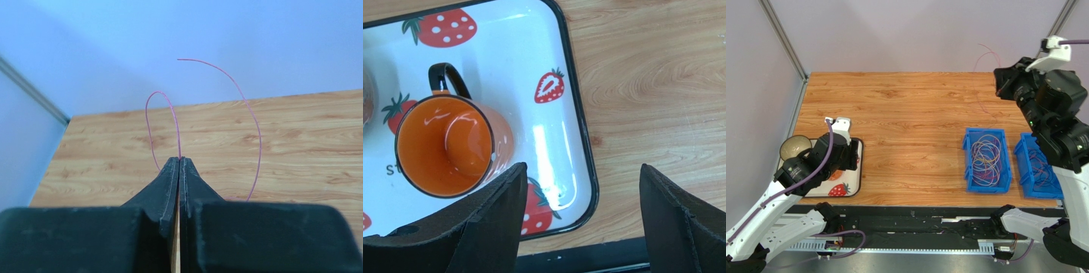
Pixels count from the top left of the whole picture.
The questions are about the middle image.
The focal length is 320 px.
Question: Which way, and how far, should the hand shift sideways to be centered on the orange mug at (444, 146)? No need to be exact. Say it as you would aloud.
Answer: six inches left

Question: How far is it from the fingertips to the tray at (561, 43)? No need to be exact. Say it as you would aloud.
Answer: nine inches

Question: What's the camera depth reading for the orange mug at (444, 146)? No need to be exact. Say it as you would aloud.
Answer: fourteen inches

